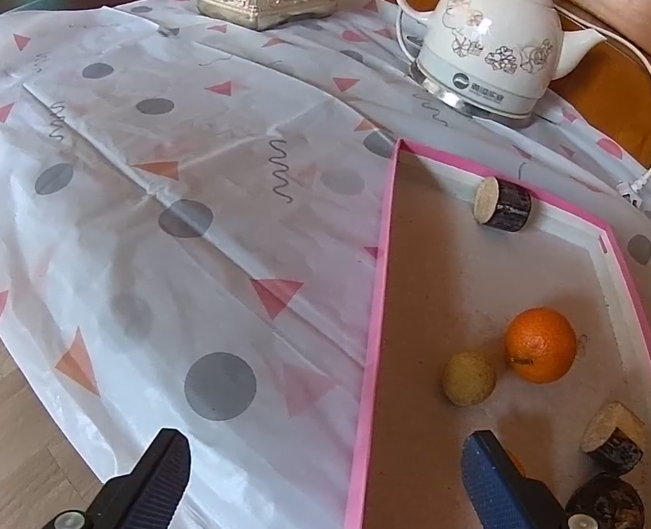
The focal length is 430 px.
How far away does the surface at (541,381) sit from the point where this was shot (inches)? ~7.5 inches
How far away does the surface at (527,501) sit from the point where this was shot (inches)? ~2.9 inches
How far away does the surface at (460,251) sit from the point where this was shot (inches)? ~10.3 inches
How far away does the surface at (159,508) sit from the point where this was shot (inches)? ~3.2 inches
